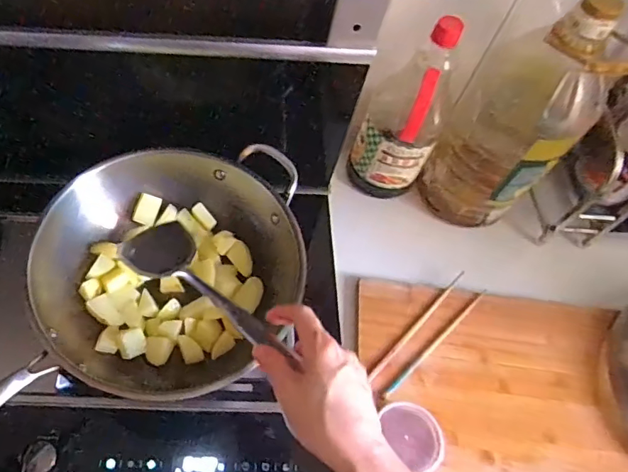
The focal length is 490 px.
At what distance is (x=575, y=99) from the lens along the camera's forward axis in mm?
626

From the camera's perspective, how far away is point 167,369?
22.99 inches

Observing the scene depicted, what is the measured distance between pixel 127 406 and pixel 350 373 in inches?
12.75

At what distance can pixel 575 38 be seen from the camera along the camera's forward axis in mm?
598

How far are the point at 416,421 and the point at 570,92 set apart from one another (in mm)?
421

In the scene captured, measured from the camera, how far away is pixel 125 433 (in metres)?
0.579

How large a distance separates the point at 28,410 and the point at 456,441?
1.754 feet

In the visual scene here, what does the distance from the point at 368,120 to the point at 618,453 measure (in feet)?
1.748

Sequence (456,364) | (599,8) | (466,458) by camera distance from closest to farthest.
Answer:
(599,8), (466,458), (456,364)

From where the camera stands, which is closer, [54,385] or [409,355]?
[54,385]

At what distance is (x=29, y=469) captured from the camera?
0.539 meters

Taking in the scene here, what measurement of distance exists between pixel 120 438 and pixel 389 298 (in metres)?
0.403

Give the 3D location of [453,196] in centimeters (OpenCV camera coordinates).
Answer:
(20.3, -5.8, 79.5)

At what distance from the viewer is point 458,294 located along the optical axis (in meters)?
0.756

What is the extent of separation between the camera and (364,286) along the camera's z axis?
2.390ft

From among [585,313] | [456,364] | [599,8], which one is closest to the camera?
[599,8]

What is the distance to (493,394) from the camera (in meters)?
0.697

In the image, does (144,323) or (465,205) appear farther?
(465,205)

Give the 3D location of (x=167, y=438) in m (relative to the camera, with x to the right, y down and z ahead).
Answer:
(-0.185, 0.254, 0.589)

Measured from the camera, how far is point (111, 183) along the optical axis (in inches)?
25.17

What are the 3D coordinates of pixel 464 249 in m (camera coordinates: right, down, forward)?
(0.243, 0.024, 0.883)

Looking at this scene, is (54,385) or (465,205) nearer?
(54,385)

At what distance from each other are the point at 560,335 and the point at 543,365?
0.062m
